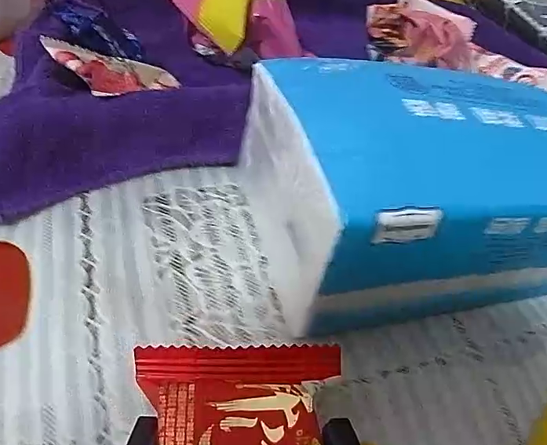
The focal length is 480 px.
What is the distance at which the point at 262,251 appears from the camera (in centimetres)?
17.6

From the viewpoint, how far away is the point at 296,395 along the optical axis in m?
0.111

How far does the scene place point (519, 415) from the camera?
0.139m

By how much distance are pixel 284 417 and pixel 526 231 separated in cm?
9.3

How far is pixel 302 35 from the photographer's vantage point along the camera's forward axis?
1.088 ft

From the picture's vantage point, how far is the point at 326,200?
119mm

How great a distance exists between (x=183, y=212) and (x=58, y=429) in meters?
0.096

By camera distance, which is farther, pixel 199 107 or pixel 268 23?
pixel 268 23

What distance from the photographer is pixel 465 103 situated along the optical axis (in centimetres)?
16.0

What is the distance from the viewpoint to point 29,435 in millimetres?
114

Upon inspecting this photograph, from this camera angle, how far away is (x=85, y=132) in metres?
0.174

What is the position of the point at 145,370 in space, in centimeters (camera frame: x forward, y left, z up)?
(11.7, 3.3, -3.8)

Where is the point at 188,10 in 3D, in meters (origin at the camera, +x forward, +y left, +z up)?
(0.250, 0.045, 0.120)

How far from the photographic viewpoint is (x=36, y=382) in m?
0.126

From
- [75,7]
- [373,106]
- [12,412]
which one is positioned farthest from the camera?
[75,7]

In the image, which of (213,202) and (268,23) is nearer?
(213,202)

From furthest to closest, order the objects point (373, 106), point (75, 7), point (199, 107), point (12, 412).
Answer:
point (75, 7), point (199, 107), point (373, 106), point (12, 412)

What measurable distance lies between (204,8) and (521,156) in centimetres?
18.1

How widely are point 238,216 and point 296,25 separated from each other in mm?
217

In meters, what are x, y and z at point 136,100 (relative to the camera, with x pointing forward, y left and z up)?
(0.179, 0.052, 0.049)

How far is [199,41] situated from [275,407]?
0.734 ft

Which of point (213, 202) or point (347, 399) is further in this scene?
point (213, 202)

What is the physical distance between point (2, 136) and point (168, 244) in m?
0.080
